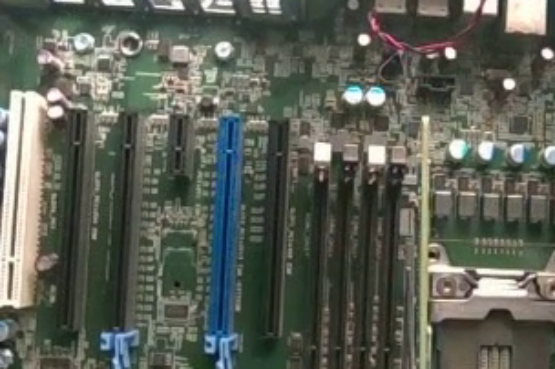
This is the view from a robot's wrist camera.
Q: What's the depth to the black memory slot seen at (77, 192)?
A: ~11.5 inches
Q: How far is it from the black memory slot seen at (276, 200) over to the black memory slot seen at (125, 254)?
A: ~2.6 inches
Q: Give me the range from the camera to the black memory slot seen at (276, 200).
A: ~11.9 inches
